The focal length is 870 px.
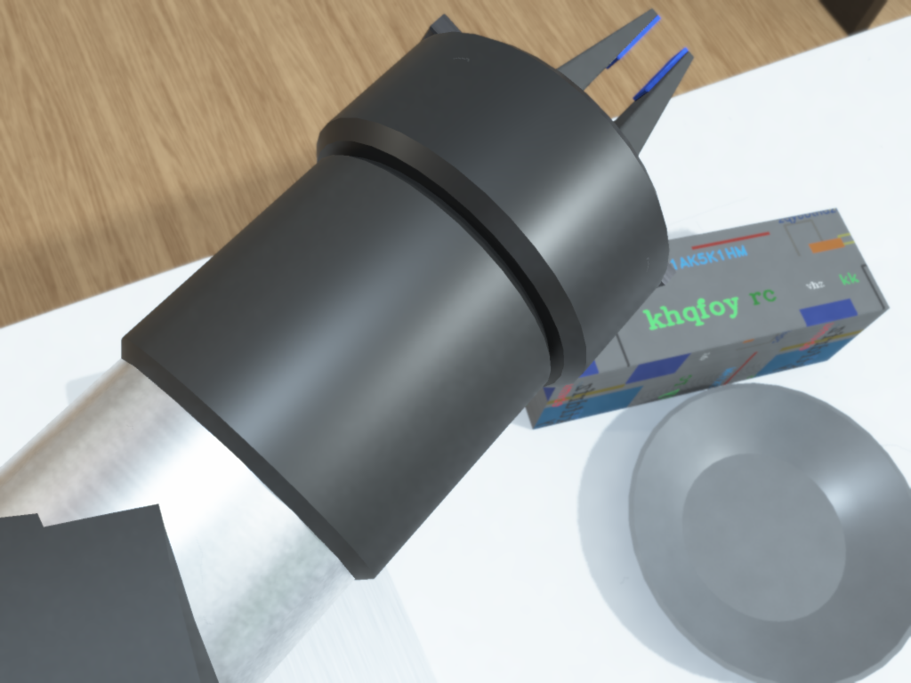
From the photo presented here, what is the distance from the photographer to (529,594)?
0.468 meters

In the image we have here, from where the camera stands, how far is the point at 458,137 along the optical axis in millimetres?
174

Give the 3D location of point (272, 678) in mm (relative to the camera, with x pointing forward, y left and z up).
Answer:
(436, 91, -169)

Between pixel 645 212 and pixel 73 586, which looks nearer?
pixel 73 586

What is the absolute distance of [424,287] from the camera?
0.168 metres

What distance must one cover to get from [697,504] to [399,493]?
363 millimetres

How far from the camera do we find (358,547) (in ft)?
0.548

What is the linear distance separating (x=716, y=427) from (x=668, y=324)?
0.273 feet

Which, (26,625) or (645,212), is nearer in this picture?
(26,625)

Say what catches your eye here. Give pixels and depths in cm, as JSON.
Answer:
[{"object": "plate", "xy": [775, 534], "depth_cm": 49.2}]

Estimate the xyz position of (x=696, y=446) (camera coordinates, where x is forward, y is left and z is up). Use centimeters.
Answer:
(50.4, -13.9, -6.1)

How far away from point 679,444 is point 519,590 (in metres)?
0.123

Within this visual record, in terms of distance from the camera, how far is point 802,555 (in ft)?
1.604

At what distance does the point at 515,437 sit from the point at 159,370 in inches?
14.13

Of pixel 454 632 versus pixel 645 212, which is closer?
pixel 645 212

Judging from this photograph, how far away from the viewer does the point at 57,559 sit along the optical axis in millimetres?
145

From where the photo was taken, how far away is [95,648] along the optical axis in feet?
0.448

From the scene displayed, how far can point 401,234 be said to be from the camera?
17.0 cm
